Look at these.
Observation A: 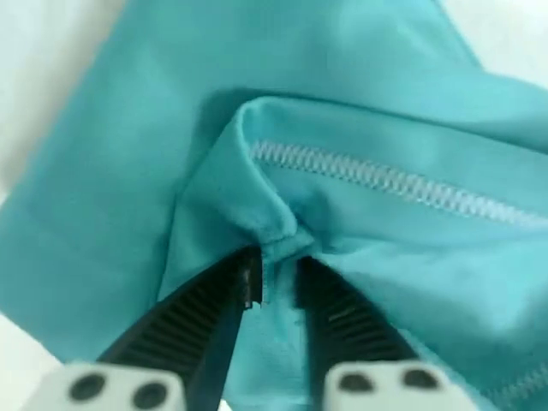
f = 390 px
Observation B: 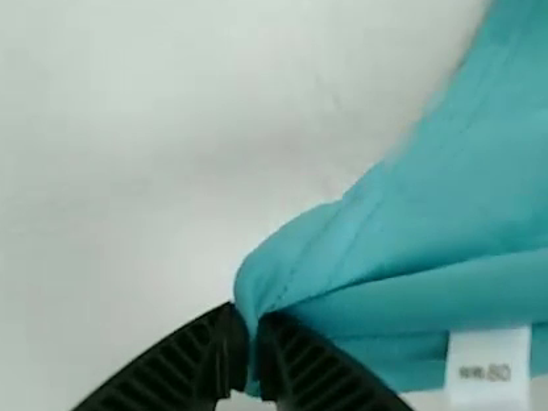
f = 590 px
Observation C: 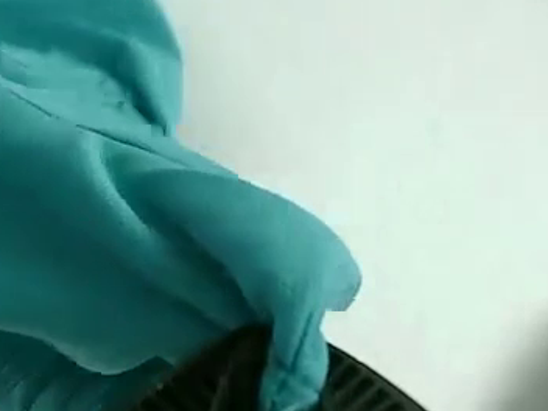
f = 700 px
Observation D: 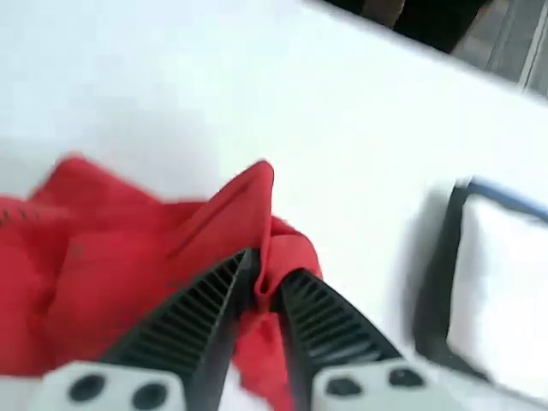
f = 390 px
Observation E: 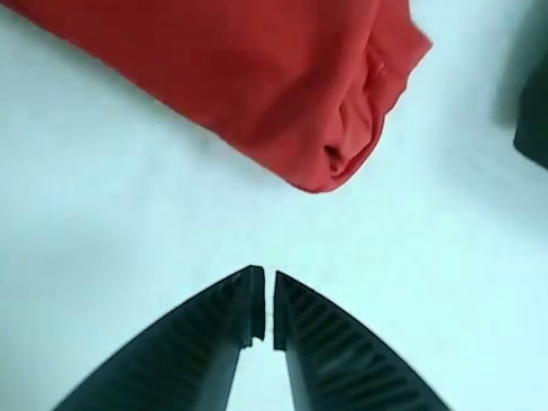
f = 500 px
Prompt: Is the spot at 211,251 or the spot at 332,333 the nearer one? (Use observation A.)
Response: the spot at 332,333

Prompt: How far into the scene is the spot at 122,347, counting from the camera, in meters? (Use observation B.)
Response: 0.332 metres

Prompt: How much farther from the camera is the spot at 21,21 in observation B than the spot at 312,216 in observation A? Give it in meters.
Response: 0.228 metres

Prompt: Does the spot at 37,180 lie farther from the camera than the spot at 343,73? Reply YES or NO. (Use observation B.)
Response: YES

